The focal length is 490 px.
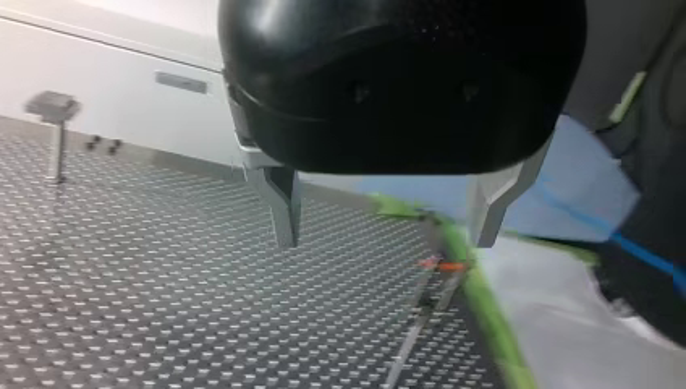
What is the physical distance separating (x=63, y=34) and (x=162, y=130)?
0.286 meters

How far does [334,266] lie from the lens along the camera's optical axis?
63.0 centimetres

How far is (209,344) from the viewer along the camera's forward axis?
0.454 meters

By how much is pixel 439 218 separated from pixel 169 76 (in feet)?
2.396

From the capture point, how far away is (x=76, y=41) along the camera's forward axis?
110.0 centimetres

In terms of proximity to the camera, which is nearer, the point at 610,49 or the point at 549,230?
the point at 549,230

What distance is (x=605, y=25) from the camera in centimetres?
123.6

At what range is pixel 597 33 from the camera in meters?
1.255

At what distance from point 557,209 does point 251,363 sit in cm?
78.4

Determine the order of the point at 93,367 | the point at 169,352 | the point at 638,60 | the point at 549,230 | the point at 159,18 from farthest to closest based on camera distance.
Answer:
the point at 159,18
the point at 638,60
the point at 549,230
the point at 169,352
the point at 93,367

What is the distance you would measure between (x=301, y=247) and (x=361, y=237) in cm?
11.0

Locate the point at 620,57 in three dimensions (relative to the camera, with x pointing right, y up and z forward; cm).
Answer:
(66.8, 37.4, 121.2)

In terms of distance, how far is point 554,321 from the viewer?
2.288 feet

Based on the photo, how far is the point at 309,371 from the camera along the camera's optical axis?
1.509ft

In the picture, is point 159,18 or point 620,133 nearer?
point 620,133

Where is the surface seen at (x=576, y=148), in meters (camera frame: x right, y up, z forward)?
(0.566, 0.153, 1.224)

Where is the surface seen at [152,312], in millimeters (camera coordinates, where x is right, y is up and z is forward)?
(-186, -97, 468)

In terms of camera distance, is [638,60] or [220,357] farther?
[638,60]

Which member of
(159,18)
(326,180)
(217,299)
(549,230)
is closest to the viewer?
(217,299)

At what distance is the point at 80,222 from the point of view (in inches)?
21.80

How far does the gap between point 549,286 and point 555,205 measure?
29.7 centimetres

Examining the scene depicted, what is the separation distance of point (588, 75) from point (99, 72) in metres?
1.207

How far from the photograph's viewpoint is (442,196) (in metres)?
0.972
